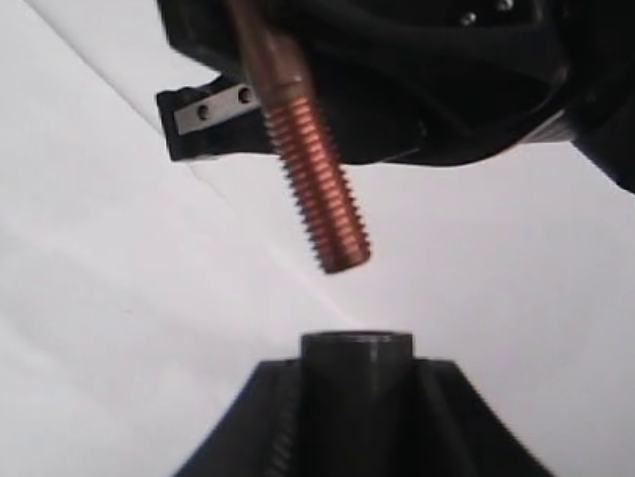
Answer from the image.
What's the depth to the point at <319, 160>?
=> 13.0 centimetres, roughly.
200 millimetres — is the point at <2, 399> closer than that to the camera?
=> no
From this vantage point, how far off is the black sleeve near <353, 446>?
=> That's 10.4 centimetres.
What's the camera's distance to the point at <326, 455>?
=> Its depth is about 10.5 centimetres.
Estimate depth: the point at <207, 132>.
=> Around 22.8 centimetres.
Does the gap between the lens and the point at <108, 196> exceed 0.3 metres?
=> yes
